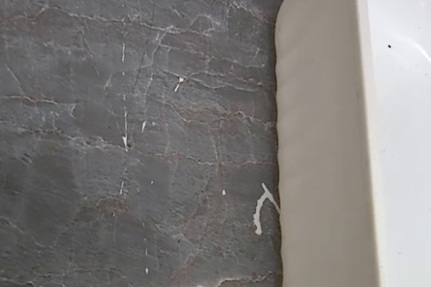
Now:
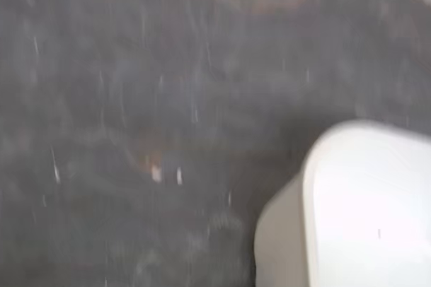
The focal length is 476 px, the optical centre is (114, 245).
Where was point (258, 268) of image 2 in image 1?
[280, 51]
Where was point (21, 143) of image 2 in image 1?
out of view
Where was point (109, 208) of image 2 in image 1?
out of view
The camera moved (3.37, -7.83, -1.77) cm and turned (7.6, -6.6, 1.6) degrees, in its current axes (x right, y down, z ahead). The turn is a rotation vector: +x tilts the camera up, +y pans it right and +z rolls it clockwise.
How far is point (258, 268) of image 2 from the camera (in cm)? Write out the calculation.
In image 1: (280, 51)
Lens distortion: small, but non-square pixels can throw off triangulation
Estimated depth ≈ 27.0 cm
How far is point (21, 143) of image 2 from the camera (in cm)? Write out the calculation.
In image 1: out of view, so can't triangulate
Estimated depth ≈ 26.9 cm
